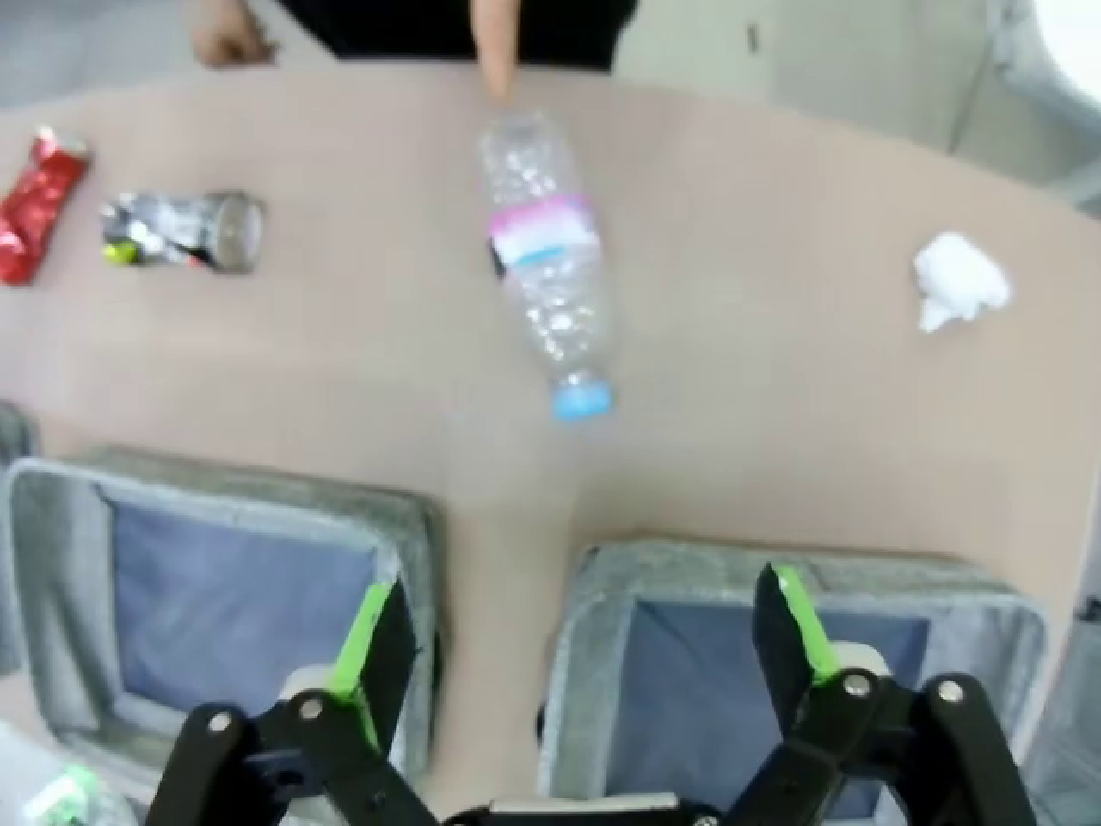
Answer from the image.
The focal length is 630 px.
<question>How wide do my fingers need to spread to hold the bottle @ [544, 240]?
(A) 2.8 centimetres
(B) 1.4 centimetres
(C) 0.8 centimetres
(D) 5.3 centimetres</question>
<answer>D</answer>
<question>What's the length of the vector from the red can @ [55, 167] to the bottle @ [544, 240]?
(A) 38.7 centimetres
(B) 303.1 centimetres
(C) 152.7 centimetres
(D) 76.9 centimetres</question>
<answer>A</answer>
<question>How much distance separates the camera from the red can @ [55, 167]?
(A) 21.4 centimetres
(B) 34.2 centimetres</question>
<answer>B</answer>
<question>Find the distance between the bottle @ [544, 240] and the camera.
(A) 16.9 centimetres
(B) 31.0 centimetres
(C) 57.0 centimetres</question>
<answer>B</answer>
